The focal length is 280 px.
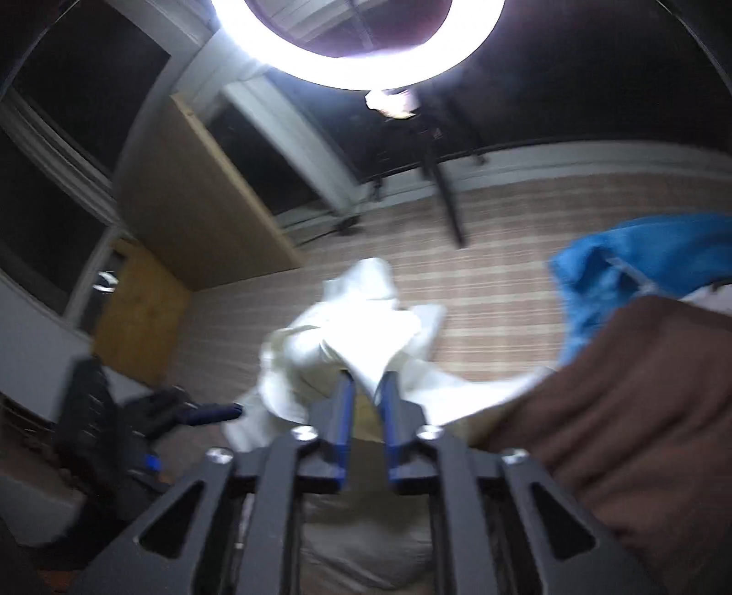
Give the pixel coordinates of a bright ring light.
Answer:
(361, 69)

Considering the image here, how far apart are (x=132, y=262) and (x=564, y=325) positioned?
42.40 inches

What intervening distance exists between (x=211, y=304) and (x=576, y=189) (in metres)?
0.862

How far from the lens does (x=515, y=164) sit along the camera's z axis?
1.117 ft

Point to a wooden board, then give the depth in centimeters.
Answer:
[201, 197], 45.3 centimeters

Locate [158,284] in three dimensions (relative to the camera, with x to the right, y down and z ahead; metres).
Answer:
(-0.694, -0.070, 0.750)

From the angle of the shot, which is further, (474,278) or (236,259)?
(236,259)

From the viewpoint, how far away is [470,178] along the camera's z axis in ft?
1.250

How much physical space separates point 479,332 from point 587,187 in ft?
0.889

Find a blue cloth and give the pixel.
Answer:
(640, 261)

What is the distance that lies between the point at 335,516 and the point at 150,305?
2.884 feet

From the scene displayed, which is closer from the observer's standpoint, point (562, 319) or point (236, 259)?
point (562, 319)

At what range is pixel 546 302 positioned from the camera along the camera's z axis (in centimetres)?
25.7

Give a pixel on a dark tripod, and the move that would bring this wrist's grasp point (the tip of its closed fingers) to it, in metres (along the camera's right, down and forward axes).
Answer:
(450, 206), offset (0.110, -0.166, 0.211)

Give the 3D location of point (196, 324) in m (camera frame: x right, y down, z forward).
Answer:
(-0.505, 0.055, 0.726)

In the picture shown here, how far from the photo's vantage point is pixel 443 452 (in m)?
0.071

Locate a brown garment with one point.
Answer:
(640, 389)

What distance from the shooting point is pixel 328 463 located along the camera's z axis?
0.073 metres

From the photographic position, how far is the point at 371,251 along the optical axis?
0.433 meters

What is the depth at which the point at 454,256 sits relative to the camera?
1.135ft

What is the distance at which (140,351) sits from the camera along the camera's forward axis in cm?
72.0

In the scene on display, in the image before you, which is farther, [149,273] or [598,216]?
[149,273]
